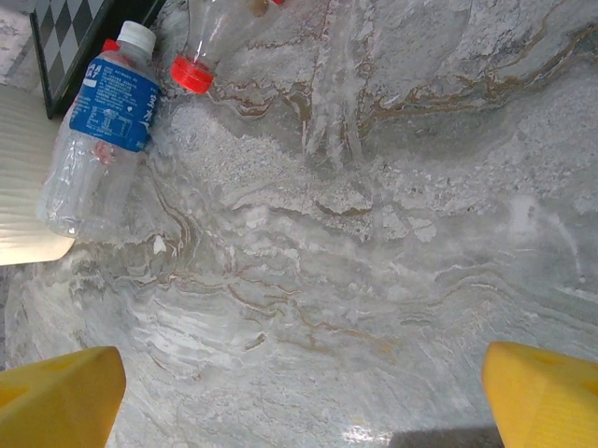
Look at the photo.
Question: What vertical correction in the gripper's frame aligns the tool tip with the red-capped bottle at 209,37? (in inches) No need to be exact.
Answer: The up/down move of the end effector in its own frame that lines it up with the red-capped bottle at 209,37 is 3in up.

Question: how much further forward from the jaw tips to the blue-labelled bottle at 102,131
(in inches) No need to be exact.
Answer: Estimated 10in.

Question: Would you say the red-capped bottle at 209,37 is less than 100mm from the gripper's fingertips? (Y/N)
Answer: N

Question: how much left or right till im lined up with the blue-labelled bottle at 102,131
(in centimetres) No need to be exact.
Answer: For the blue-labelled bottle at 102,131: 18cm to the left.

